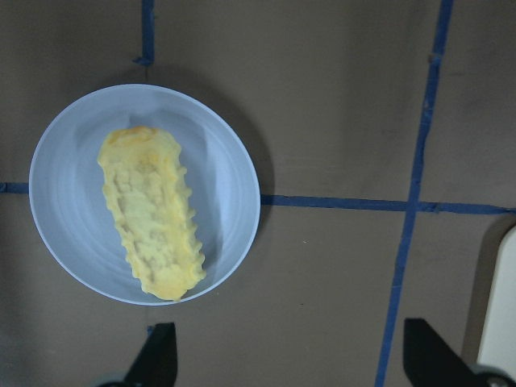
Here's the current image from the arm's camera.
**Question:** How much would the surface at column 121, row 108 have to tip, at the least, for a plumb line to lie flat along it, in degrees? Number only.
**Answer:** 57

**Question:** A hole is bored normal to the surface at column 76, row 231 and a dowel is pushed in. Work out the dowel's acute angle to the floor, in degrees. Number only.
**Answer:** 61

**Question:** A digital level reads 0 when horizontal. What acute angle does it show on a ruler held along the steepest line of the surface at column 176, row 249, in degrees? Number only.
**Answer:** 10

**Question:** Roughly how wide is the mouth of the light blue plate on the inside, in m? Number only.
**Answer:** 0.19

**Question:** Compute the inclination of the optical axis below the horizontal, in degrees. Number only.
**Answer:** 74

